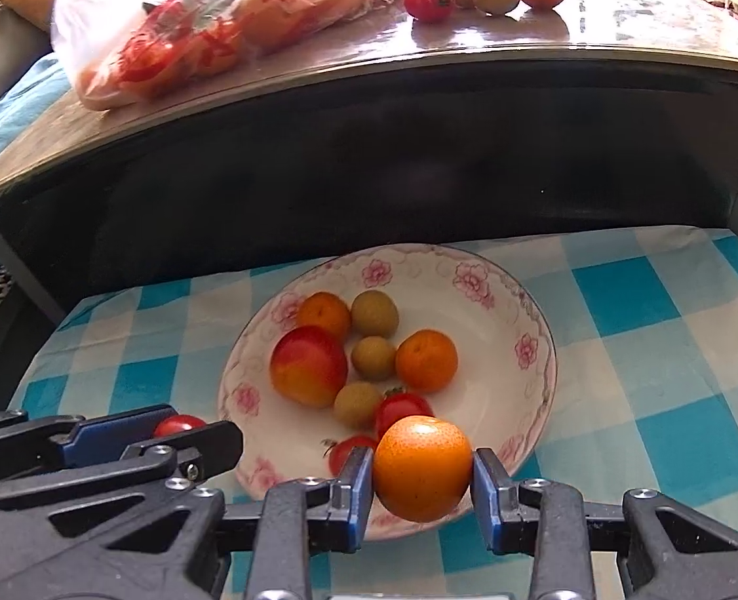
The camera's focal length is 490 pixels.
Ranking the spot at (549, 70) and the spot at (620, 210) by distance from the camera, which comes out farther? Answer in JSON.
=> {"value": "spot at (620, 210)"}
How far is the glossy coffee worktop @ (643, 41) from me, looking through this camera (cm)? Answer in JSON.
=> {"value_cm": 20.5}
